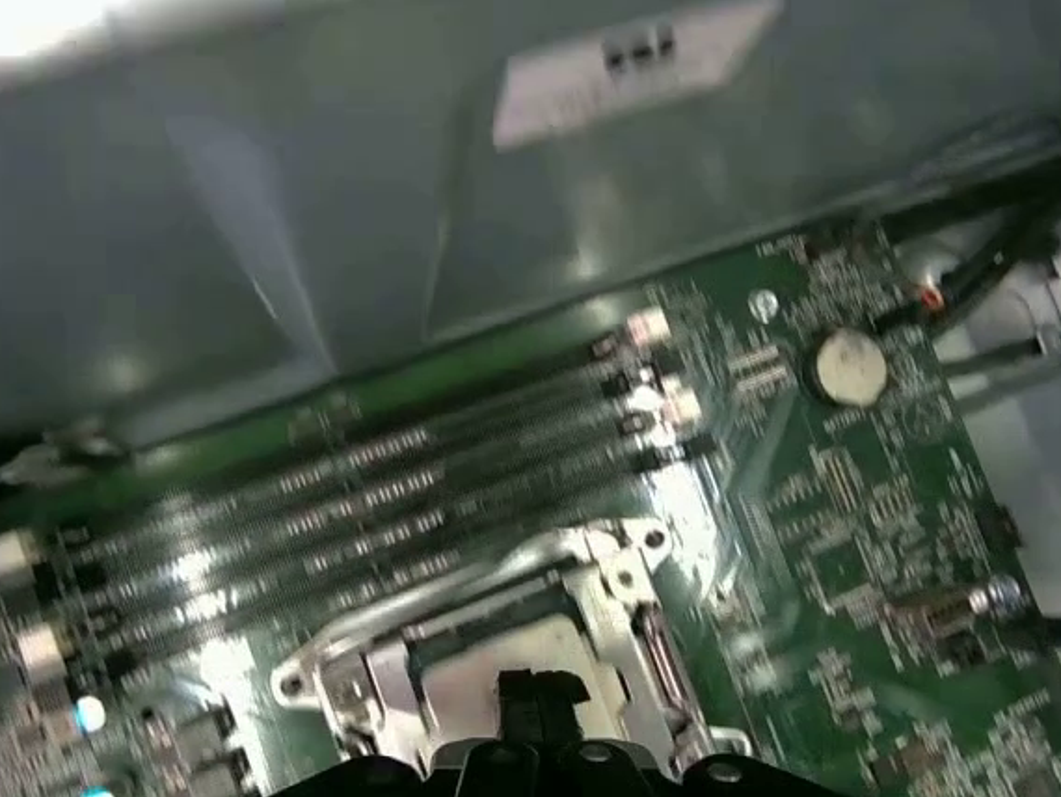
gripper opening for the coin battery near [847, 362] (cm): 2.1
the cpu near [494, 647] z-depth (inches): 6.7
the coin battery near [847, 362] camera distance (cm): 19.3
